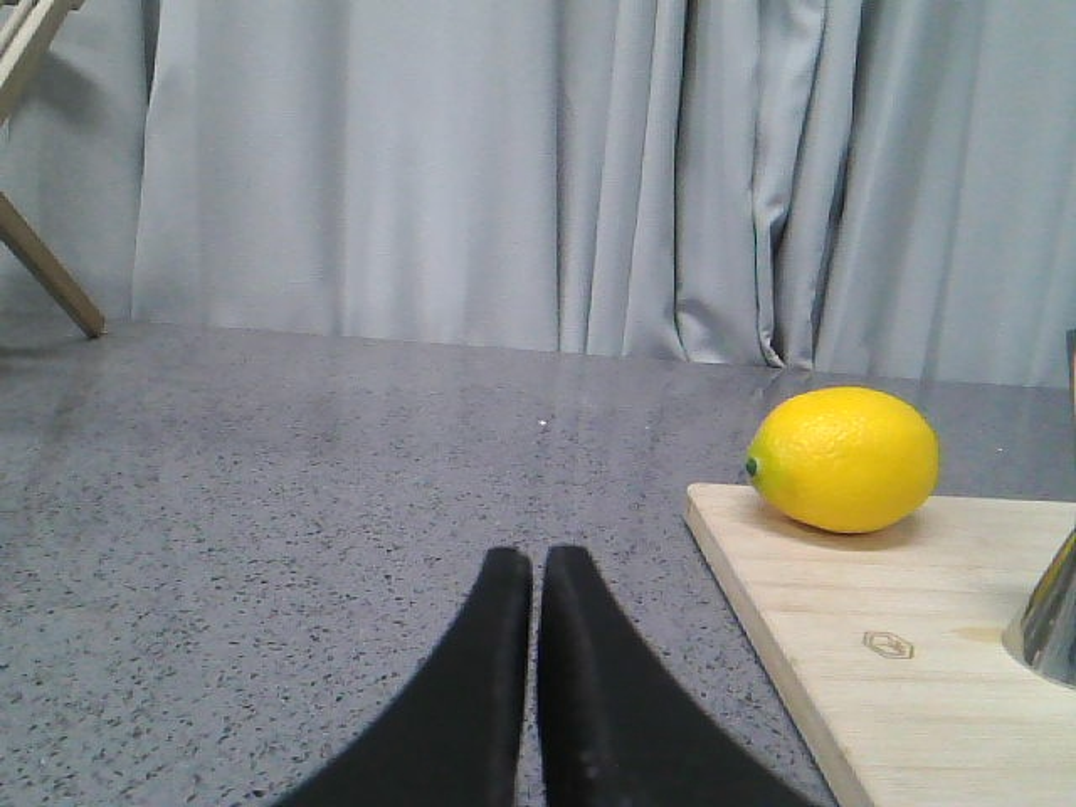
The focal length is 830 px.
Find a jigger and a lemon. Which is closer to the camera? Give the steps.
Jigger: pixel (1039, 638), depth ≈ 29.1 cm
Lemon: pixel (843, 458), depth ≈ 35.0 cm
Compare the depths: 29.1 < 35.0
Answer: jigger
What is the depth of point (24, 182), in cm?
68.9
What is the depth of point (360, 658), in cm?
29.3
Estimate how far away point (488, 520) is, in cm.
40.7
